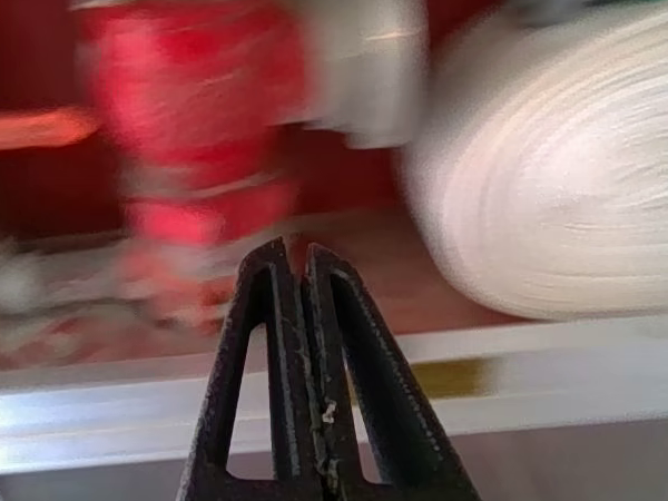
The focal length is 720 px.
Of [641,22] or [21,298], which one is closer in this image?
[641,22]

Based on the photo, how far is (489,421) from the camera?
46.3 centimetres

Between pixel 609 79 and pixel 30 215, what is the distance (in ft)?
1.24

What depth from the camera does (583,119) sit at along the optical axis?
0.39m

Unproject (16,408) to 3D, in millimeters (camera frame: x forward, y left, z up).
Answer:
(401, 187, -93)

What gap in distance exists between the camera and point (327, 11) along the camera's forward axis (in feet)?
1.17

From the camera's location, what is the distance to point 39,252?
1.484ft

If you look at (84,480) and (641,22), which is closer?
(641,22)

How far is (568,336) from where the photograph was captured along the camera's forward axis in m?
0.44

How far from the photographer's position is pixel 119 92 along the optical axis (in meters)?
0.34

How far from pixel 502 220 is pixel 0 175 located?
33.2cm

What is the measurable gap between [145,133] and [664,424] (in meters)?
0.38

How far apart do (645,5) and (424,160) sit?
0.13m

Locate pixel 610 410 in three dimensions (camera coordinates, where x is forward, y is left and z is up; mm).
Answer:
(474, -171, -101)

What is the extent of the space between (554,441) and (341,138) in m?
0.25

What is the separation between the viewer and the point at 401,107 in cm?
37.7

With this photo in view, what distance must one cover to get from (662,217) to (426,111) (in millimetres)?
147

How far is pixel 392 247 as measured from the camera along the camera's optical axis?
51.7 centimetres

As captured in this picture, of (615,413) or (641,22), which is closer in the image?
(641,22)

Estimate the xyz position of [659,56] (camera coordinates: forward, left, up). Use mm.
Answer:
(378, -155, 93)

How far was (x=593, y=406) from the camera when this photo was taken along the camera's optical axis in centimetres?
47.1
